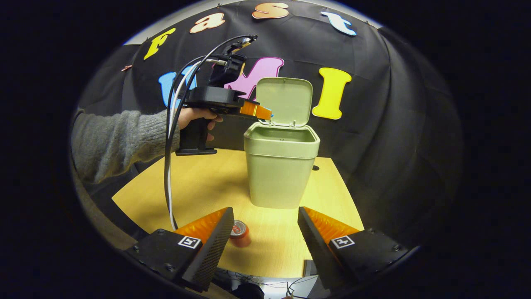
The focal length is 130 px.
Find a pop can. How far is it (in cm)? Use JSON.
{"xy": [240, 238], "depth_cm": 23.8}
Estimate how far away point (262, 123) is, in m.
0.490
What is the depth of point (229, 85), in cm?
55.2
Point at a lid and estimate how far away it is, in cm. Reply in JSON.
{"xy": [283, 92], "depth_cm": 41.1}
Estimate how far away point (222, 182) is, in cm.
56.0
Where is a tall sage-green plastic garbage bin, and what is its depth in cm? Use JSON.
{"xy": [292, 152], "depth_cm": 31.0}
